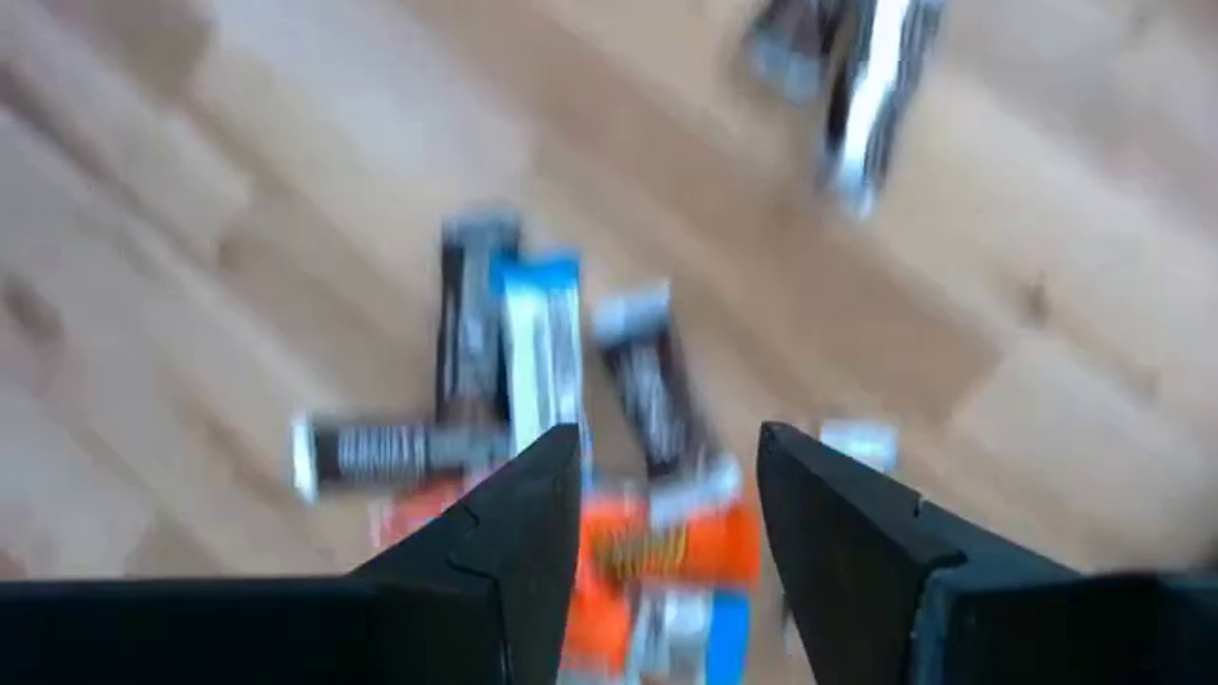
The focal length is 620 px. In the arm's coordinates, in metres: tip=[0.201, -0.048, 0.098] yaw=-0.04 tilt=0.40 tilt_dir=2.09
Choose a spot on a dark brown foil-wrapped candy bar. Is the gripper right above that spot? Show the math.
Dark brown foil-wrapped candy bar: at (353, 453)
Where the gripper would land: (720, 387)
Offset right in the picture ≈ -0.135 m
Offset up in the picture ≈ -0.026 m
Picture right, in the arm's axes = (cos(yaw), sin(yaw)) = (cos(-0.04), sin(-0.04)) = (0.999, -0.040)
Picture up, in the arm's axes = (-sin(yaw), cos(yaw)) = (0.040, 0.999)
Move = offset right × picture right + offset up × picture up = -0.135 × (0.999, -0.040) + (-0.026) × (0.040, 0.999) = (-0.136, -0.021) m
New position = tip + move = (0.201, -0.048) + (-0.136, -0.021) = (0.065, -0.069) m
Distance to move = √((-0.136)² + (-0.021)²) = 0.138 m
Lined up (within 0.02 m)? 0.138 ≥ 0.02, so no
